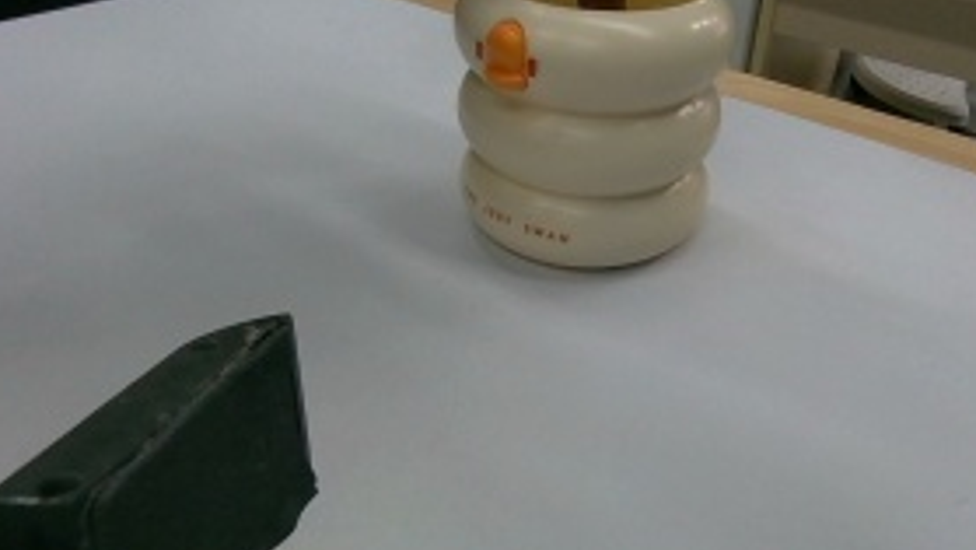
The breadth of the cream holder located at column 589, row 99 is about 9.7 centimetres.
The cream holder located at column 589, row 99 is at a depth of 25.3 centimetres.
